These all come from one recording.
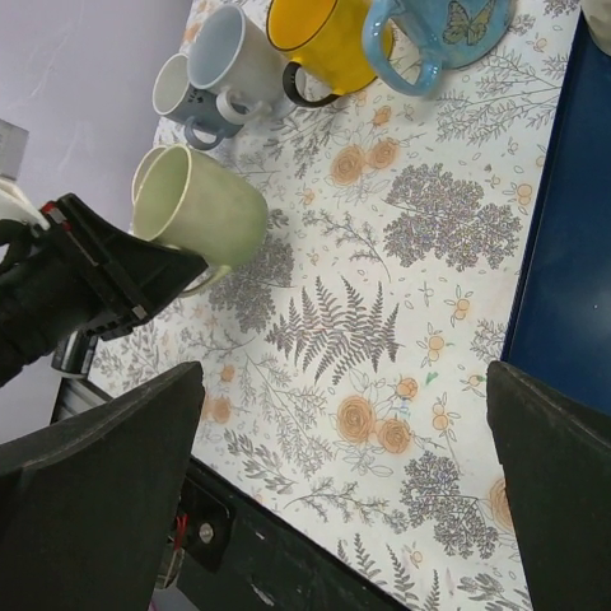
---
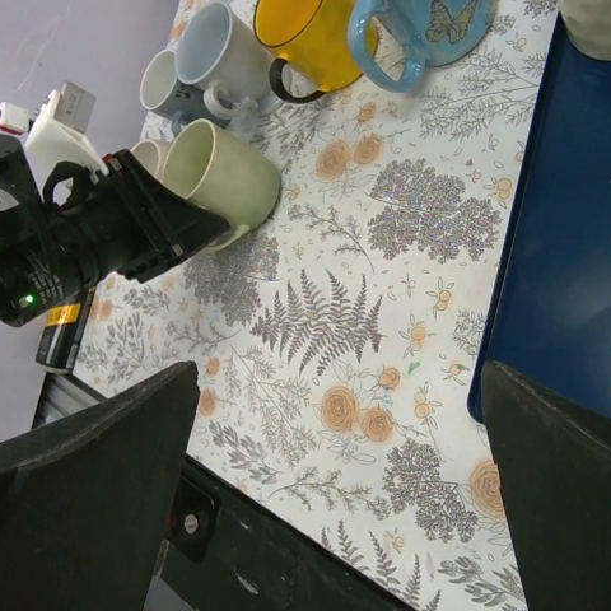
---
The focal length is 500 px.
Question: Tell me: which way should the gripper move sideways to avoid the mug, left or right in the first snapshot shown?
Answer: right

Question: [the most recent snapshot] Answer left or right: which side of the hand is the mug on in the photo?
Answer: right

